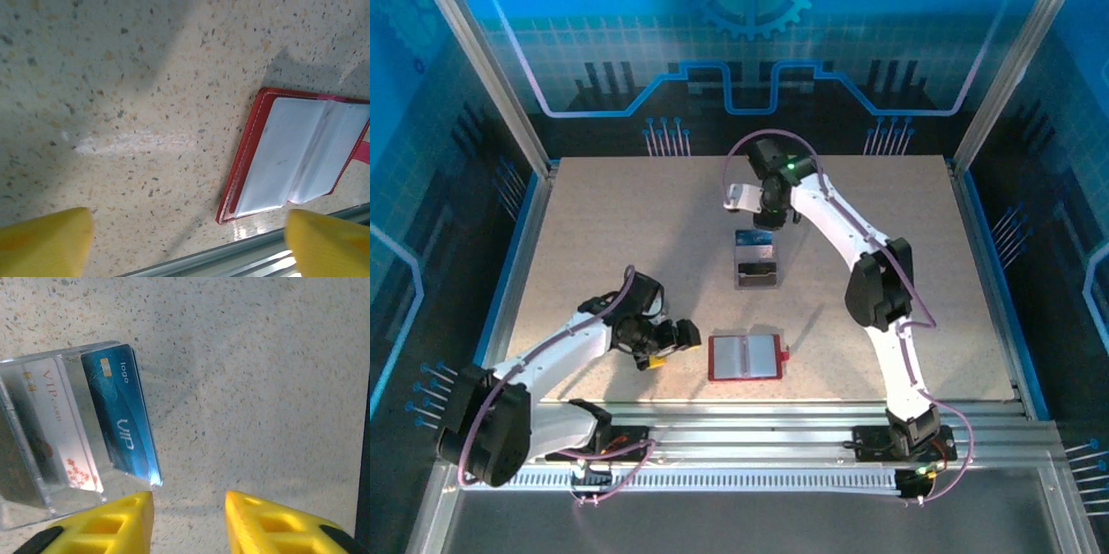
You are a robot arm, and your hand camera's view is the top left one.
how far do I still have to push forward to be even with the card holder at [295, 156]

78 mm.

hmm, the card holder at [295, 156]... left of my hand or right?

Right.

